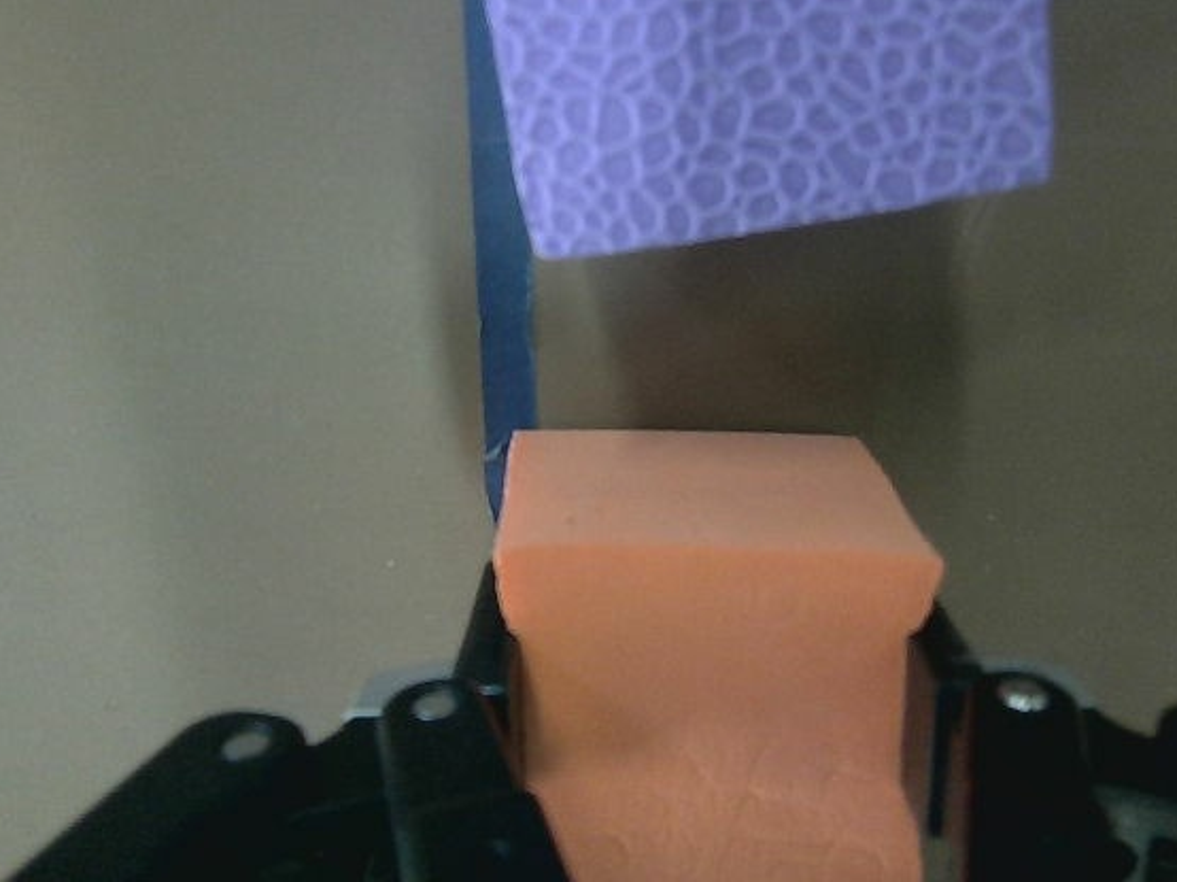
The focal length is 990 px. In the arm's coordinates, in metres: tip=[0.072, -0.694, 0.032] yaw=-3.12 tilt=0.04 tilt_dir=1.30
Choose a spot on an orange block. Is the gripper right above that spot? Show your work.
Orange block: pixel (719, 594)
Spot straight below the gripper: (701, 609)
Offset right in the image: about 0.002 m
Offset up in the image: about 0.015 m
Image right, in the arm's axes = (cos(yaw), sin(yaw)) = (cos(-3.12), sin(-3.12)) = (-1.000, -0.022)
Image up, in the arm's axes = (-sin(yaw), cos(yaw)) = (0.022, -1.000)
Move = offset right * image right + offset up * image up = 0.002 * (-1.000, -0.022) + 0.015 * (0.022, -1.000) = (-0.002, -0.015) m
Goal = tip + move = (0.072, -0.694) + (-0.002, -0.015) = (0.070, -0.709) m
Length of the move = sqrt((-0.002)^2 + (-0.015)^2) = 0.015 m
Lined up (within 0.02 m)? 0.015 < 0.02, so yes
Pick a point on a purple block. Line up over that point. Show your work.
Purple block: pixel (746, 47)
Spot straight below the gripper: (701, 609)
Offset right in the image: about 0.004 m
Offset up in the image: about 0.084 m
Image right, in the arm's axes = (cos(yaw), sin(yaw)) = (cos(-3.12), sin(-3.12)) = (-1.000, -0.022)
Image up, in the arm's axes = (-sin(yaw), cos(yaw)) = (0.022, -1.000)
Move = offset right * image right + offset up * image up = 0.004 * (-1.000, -0.022) + 0.084 * (0.022, -1.000) = (-0.002, -0.084) m
Goal = tip + move = (0.072, -0.694) + (-0.002, -0.084) = (0.070, -0.778) m
Length of the move = sqrt((-0.002)^2 + (-0.084)^2) = 0.084 m
Already lined up (within 0.02 m)? 0.084 >= 0.02, so no
